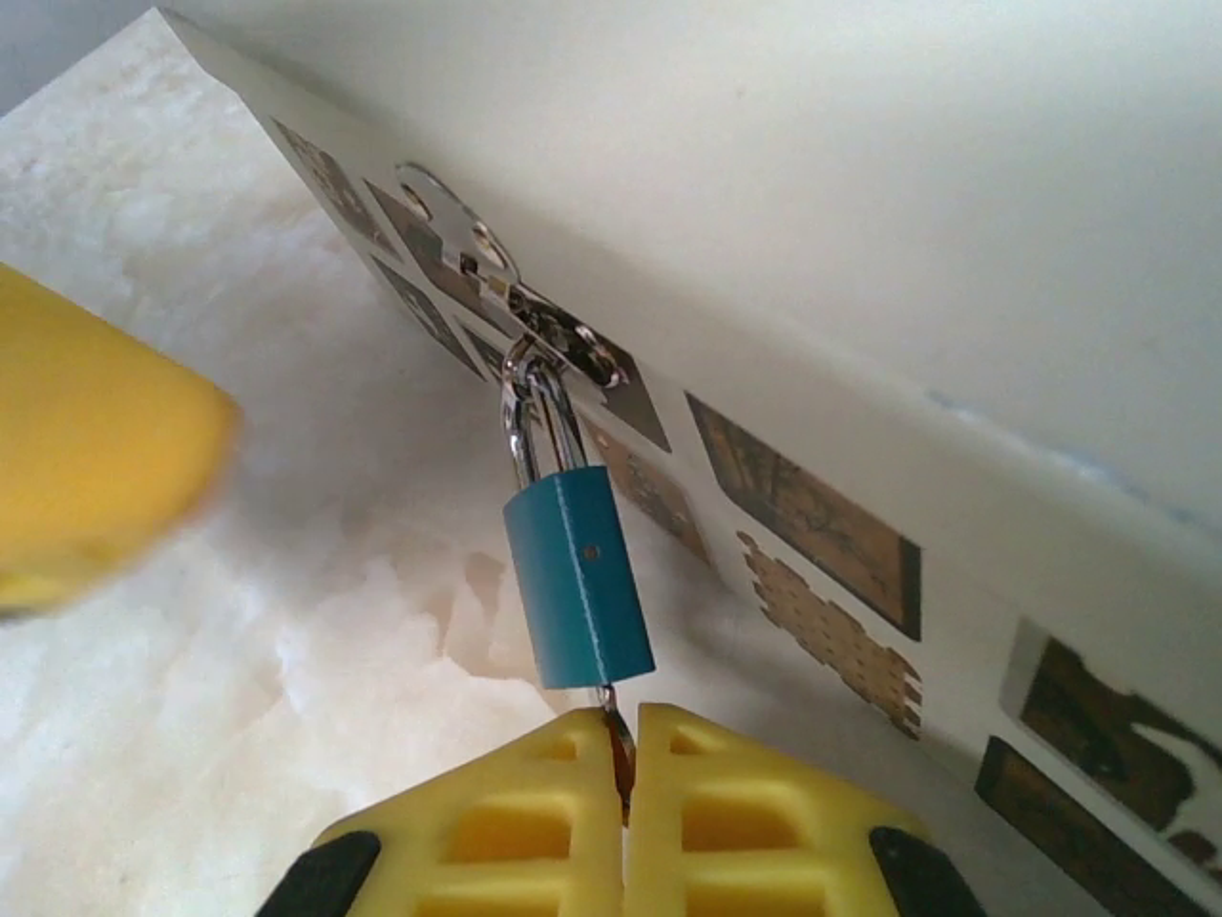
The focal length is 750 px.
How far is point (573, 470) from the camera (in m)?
0.088
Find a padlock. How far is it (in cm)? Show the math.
Position in the image: (562, 520)
Opposite edges: (521, 341), (600, 684)
Span in the image = √((600 − 521)² + (684 − 341)²) = 352 px
Actual span ≈ 4.3 cm
Distance from the camera = focal length × actual span / span in the image = 750 × 4.3 / 352 = 9.2 cm
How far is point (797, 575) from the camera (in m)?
0.092
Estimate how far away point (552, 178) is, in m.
0.064
